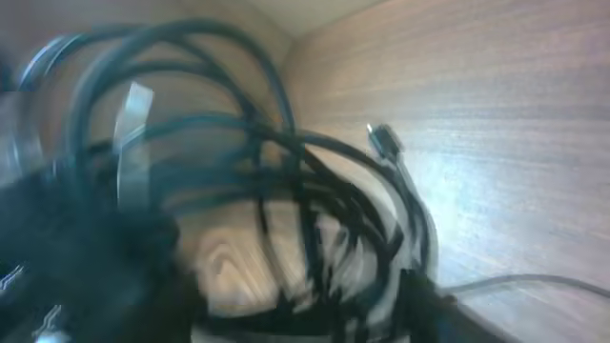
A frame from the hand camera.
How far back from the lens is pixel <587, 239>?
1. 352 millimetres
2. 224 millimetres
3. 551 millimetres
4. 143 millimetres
2. 224 millimetres
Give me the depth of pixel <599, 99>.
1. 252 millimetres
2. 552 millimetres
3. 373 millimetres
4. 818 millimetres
1. 252 millimetres
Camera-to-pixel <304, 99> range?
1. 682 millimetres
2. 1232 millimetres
1. 682 millimetres
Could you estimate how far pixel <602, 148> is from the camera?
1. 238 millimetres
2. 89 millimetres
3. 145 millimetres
1. 238 millimetres
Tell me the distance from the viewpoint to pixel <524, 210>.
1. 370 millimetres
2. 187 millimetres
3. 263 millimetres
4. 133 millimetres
3. 263 millimetres
